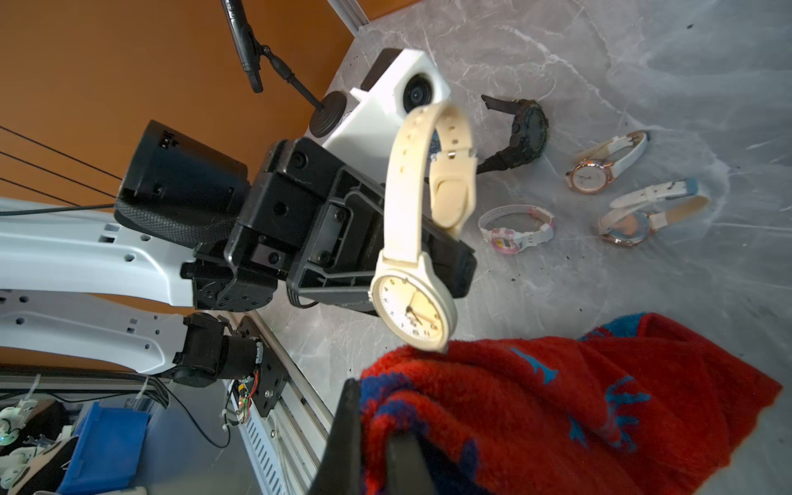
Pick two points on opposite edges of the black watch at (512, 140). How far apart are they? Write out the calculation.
Actual span ≈ 7.5 cm
Edge pixels: (511, 169), (515, 99)
Apparent span = √((515 - 511)² + (169 - 99)²) = 70 px
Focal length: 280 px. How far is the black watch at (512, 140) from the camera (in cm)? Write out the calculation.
Distance from the camera = focal length × actual span / apparent span = 280 × 7.5 / 70 = 30.0 cm
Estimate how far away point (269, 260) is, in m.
0.145
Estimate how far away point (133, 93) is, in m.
0.528
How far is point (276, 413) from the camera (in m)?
0.420
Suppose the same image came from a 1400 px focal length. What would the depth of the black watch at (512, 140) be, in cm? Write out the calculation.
Distance from the camera = focal length × actual span / apparent span = 1400 × 7.5 / 70 = 150.0 cm
